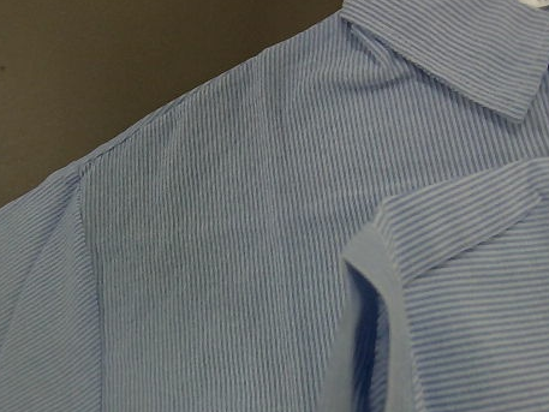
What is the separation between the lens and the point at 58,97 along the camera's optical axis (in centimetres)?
35.2

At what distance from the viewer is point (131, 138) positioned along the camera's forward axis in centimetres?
32.4

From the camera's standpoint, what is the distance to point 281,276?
275 mm

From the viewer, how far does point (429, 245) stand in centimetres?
24.7

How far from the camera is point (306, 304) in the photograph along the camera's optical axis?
0.27 metres

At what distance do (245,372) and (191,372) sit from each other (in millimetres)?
29

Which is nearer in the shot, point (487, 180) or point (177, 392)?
point (487, 180)

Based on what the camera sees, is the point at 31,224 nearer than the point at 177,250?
No

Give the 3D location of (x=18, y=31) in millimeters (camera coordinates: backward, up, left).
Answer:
(-376, 118, 174)

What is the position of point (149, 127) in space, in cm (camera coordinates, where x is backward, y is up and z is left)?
(-32.2, 4.5, 7.3)

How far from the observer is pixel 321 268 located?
0.27 m

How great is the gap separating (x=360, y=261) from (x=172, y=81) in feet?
0.60

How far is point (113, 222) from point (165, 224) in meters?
0.03

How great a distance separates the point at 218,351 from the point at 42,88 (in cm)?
20.9

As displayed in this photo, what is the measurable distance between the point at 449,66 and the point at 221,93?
0.12m

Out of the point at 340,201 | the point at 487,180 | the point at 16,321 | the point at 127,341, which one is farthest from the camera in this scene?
the point at 16,321

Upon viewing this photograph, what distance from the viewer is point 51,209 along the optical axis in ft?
1.09

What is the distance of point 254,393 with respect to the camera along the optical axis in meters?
0.27

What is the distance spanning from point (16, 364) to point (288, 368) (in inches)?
6.53

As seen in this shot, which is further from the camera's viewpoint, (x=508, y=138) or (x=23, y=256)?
(x=23, y=256)

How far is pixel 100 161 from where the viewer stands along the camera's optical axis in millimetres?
327

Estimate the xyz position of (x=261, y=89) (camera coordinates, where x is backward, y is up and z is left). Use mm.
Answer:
(-304, 63, 7)

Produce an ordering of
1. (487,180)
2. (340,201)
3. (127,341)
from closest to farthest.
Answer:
(487,180), (340,201), (127,341)
